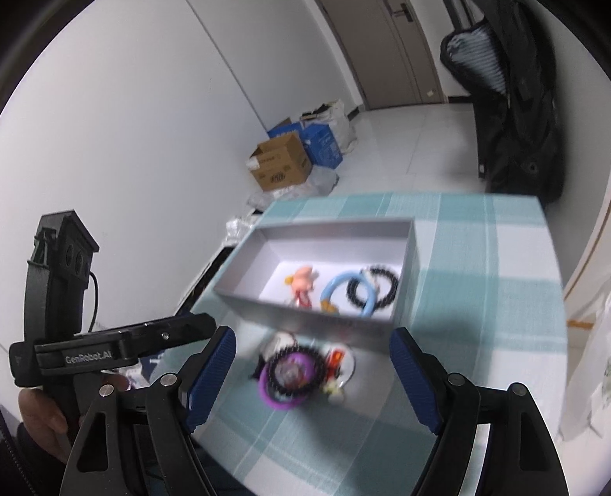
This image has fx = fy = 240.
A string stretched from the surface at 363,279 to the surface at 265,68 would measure 1597 millimeters.
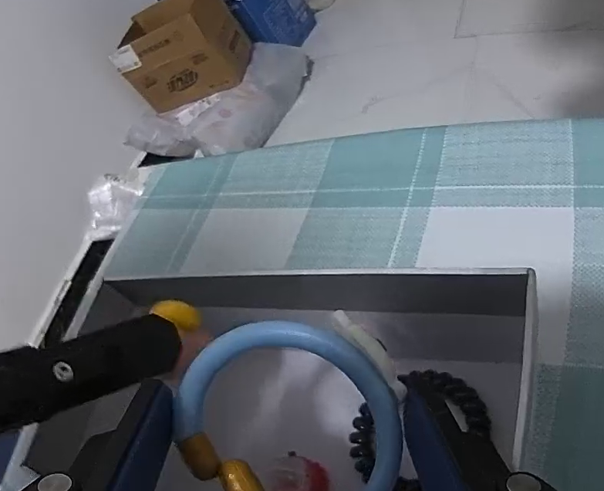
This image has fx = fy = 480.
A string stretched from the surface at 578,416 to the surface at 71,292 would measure 1061 millimeters.
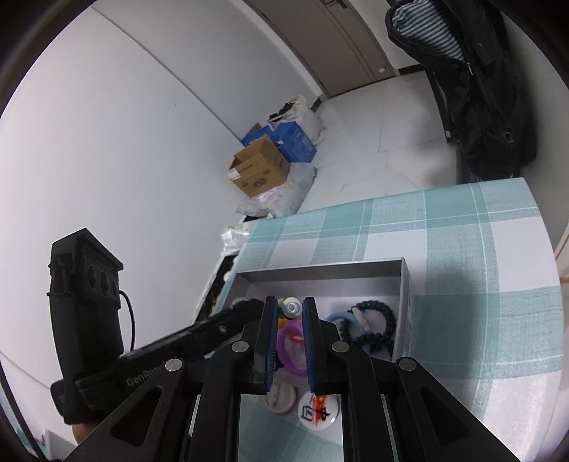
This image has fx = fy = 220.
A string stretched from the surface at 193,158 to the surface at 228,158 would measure 224 millimeters.
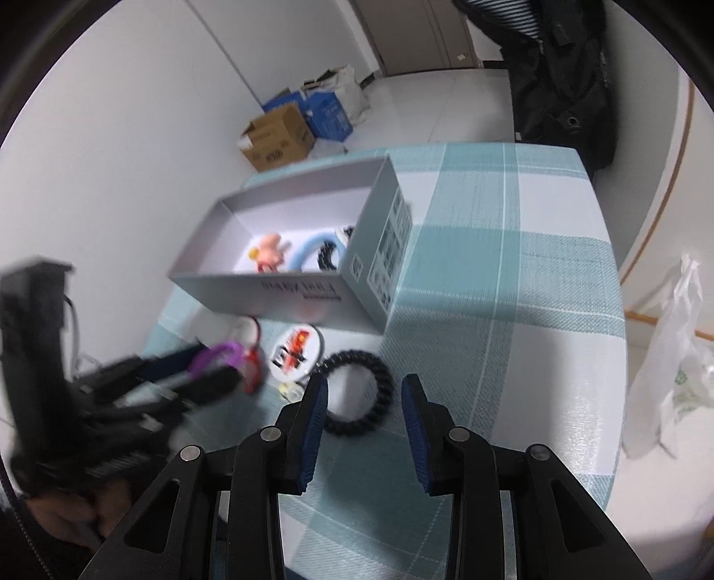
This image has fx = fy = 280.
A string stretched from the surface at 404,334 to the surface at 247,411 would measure 119 millimeters.
